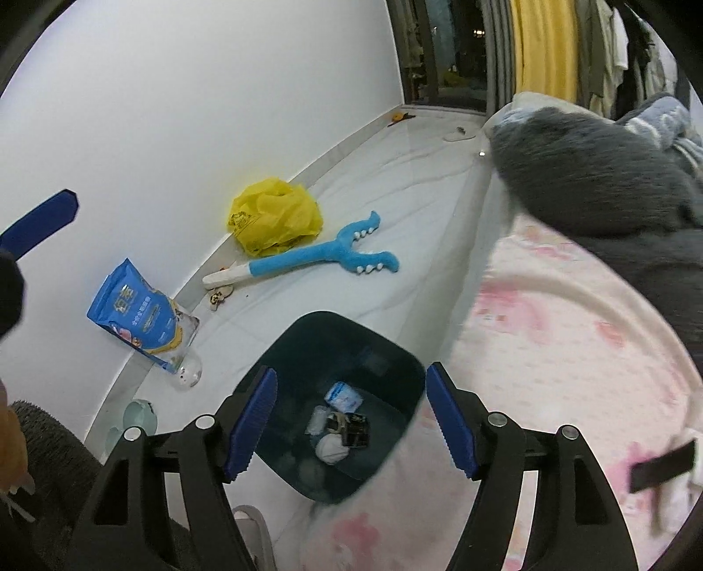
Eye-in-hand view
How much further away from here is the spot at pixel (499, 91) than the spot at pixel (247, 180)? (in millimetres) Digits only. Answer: 204
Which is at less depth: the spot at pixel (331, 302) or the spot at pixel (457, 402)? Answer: spot at pixel (457, 402)
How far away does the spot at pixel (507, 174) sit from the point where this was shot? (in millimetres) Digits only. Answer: 219
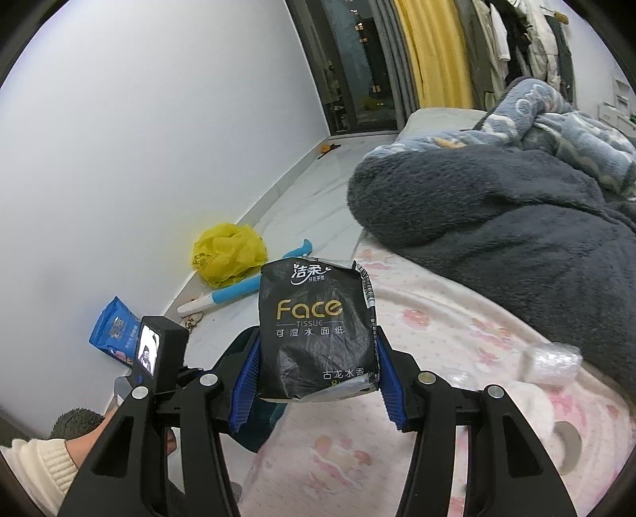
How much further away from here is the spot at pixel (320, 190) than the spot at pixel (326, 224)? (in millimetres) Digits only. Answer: 288
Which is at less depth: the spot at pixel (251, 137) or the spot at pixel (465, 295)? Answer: spot at pixel (465, 295)
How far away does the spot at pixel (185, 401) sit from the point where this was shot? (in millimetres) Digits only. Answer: 61
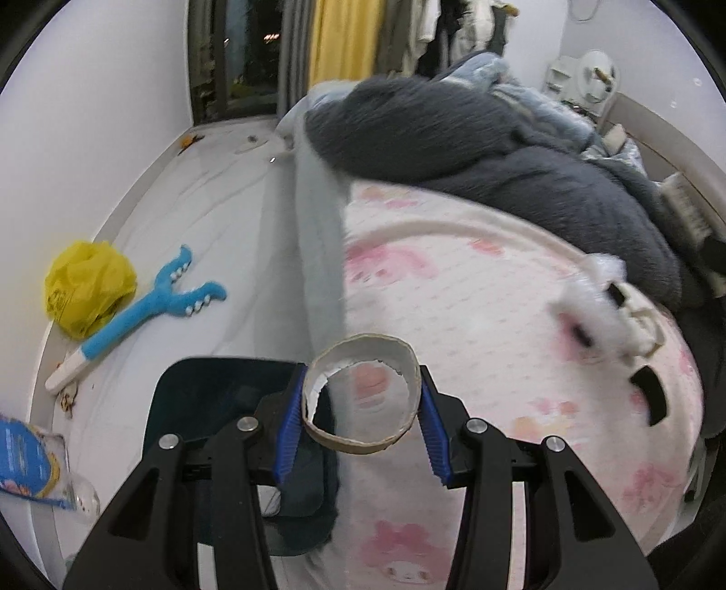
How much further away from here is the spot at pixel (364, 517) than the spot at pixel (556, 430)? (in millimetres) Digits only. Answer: 24
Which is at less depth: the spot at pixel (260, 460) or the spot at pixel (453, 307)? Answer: spot at pixel (260, 460)
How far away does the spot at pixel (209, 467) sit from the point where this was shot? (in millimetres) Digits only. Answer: 60
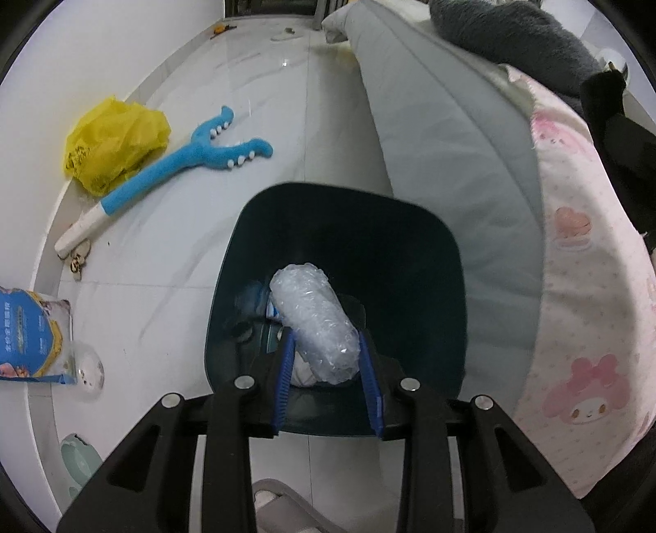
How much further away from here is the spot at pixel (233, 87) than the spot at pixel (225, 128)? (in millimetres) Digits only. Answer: 100
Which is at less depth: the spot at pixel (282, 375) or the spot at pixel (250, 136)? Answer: spot at pixel (282, 375)
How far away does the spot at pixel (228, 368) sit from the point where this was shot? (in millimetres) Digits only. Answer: 196
